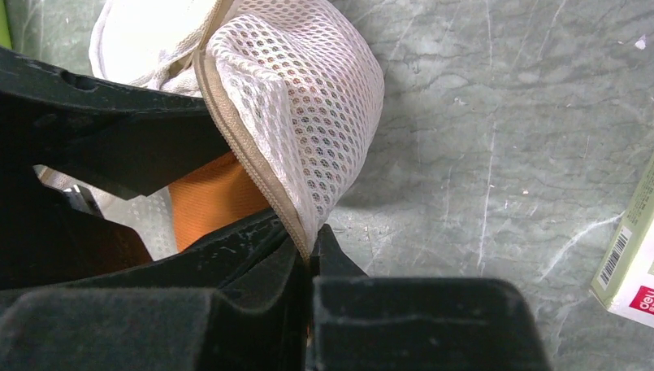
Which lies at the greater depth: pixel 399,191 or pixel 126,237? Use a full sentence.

Of pixel 399,191 and pixel 126,237, the more remote from the camera is pixel 399,191.

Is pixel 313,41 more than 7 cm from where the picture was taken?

yes

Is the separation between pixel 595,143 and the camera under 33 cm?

yes

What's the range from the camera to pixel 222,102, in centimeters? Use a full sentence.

The camera is separated from pixel 222,102 by 10.7 cm.

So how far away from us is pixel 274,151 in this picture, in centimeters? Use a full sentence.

The depth of pixel 274,151 is 10.8 cm.

